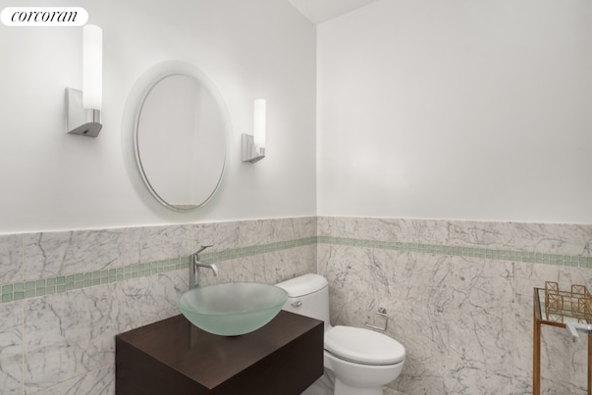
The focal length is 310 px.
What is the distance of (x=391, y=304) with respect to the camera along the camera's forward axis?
1970mm

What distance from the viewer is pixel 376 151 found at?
2.08 m

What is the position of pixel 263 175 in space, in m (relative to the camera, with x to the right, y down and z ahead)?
(-0.20, -0.13, 1.86)

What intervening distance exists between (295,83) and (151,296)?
160cm

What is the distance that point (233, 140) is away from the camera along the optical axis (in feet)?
5.49

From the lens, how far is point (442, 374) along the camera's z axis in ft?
5.87

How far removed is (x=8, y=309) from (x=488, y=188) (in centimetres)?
211

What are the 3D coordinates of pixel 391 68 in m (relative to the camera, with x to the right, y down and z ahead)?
(0.63, -0.85, 2.03)

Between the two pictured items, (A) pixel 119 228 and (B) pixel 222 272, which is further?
(B) pixel 222 272

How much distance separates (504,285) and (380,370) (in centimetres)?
80

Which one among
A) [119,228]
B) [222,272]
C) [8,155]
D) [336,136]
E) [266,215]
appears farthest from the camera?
[336,136]

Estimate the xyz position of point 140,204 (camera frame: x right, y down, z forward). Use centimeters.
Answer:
(-63, 3, 125)

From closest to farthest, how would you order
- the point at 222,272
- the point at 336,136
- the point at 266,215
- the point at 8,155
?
the point at 8,155, the point at 222,272, the point at 266,215, the point at 336,136

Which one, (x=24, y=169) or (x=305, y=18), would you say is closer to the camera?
(x=24, y=169)

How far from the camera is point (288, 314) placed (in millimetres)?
1418

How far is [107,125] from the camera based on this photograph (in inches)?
45.4

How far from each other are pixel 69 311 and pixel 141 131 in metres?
0.70

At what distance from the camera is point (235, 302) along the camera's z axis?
1379 mm

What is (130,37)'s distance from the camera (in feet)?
3.99

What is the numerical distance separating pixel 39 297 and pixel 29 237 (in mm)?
192

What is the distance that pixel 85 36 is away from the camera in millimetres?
1019

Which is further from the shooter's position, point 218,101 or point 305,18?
point 305,18

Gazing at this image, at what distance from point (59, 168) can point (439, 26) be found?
6.84ft
